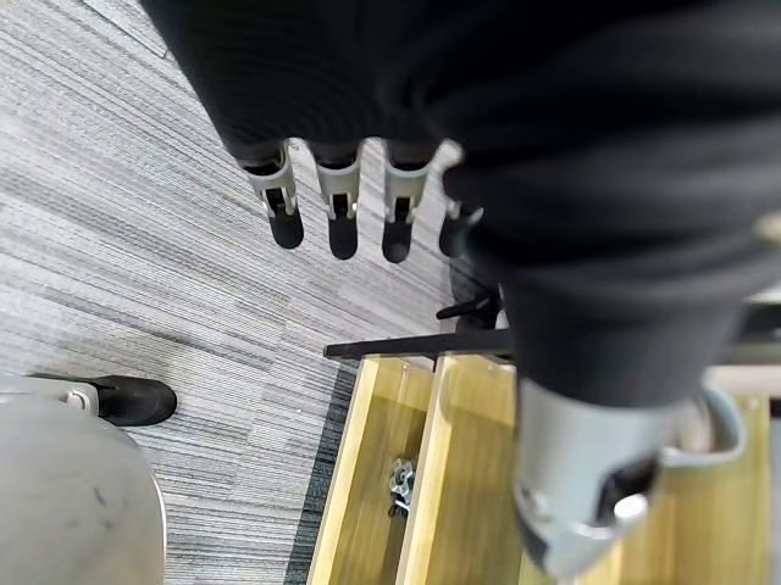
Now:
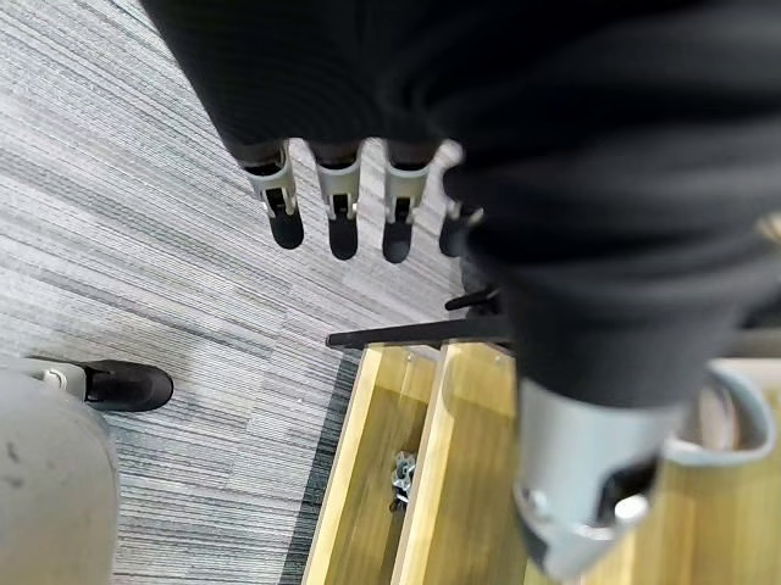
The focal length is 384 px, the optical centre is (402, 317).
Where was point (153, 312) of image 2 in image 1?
[156, 327]
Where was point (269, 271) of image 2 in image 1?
[268, 284]
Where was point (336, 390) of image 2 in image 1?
[333, 400]
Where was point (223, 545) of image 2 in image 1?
[227, 555]
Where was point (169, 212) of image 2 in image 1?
[171, 229]
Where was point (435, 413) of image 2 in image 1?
[433, 421]
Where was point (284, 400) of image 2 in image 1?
[284, 411]
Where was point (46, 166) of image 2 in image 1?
[51, 185]
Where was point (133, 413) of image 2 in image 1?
[137, 428]
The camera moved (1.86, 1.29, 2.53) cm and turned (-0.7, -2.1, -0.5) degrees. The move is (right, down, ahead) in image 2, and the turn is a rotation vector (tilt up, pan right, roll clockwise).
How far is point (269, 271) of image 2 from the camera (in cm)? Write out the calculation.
Match in image 1: (268, 284)
Lens distortion: small
Without the rotation = (268, 284) rotated by (0.7, 2.1, 0.5) degrees = (284, 279)
Shift in x = 284 − 269 = 15 px
Pixels from centre = 284 − 402 = -118 px
Depth = (focal length × move right − pixels from centre × move ahead) / shift = (384 × 1.86 − (-118) × 2.53) / 15 = (714.24 − (-298.54)) / 15 = 1012.78 / 15 = 67.5 cm
